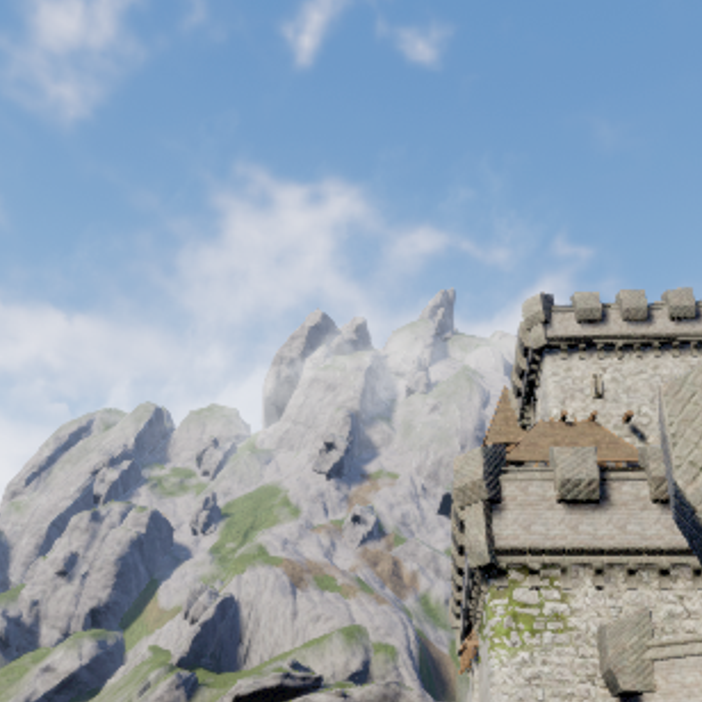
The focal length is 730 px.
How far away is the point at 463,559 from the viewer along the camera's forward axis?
30.3 m

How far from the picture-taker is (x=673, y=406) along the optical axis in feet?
26.2

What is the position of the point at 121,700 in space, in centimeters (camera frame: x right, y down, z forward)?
(-2304, 3558, 7022)

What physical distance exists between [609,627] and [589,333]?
24.1 meters

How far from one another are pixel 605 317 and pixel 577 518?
20.8 metres

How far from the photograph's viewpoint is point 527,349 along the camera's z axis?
43.7m

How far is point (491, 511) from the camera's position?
2345 cm

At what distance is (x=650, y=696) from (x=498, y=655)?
4815mm

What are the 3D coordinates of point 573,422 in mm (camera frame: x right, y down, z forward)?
(11743, 4011, 37909)

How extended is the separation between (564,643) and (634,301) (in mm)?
24605

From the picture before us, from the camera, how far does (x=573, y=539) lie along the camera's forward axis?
2266 cm

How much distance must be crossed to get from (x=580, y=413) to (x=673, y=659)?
70.9 feet

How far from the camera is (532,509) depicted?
2337cm

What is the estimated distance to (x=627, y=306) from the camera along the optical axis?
134ft

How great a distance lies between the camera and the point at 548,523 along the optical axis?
2304cm

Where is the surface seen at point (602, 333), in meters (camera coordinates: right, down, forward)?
(14.04, -0.67, 40.59)

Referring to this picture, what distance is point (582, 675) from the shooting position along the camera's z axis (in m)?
20.7

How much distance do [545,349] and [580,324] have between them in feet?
7.65
